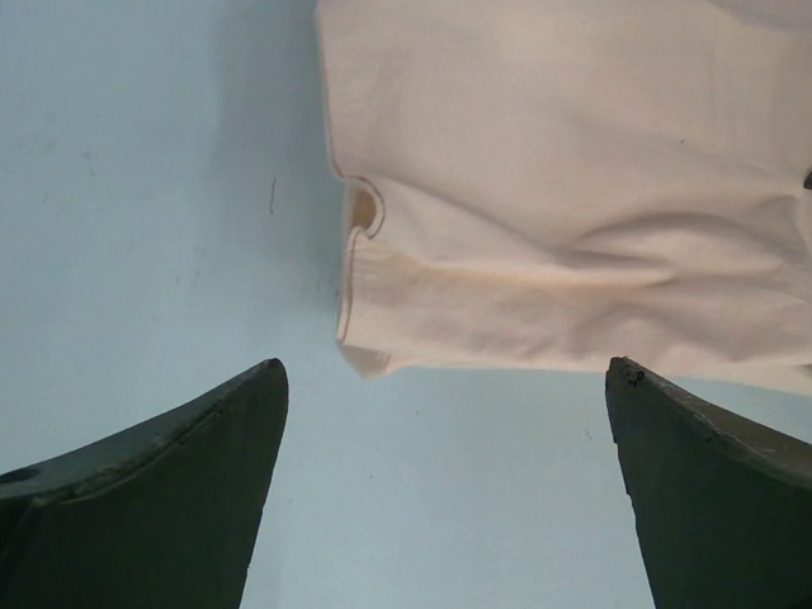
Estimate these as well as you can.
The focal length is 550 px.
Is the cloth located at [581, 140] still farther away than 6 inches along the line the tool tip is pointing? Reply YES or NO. YES
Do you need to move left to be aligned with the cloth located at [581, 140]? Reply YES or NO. NO
